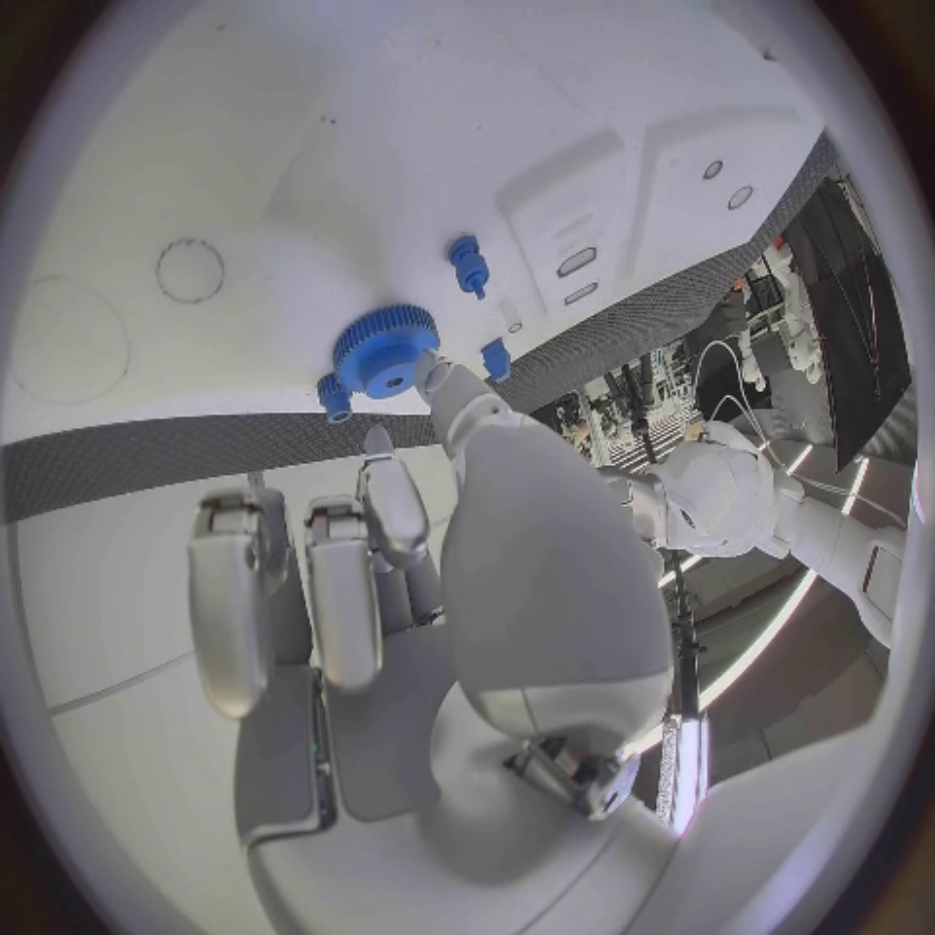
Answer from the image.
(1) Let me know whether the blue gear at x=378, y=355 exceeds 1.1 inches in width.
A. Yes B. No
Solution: A.
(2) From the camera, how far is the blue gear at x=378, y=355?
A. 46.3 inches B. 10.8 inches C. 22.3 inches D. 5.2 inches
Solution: D.
